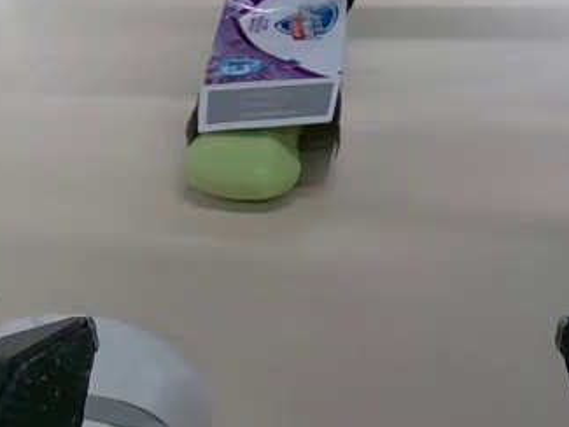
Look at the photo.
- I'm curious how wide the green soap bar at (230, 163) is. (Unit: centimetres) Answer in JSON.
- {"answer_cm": 2.9}
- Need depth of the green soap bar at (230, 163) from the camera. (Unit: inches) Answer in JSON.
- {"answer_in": 11.0}
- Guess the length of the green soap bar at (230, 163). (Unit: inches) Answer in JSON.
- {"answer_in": 1.8}
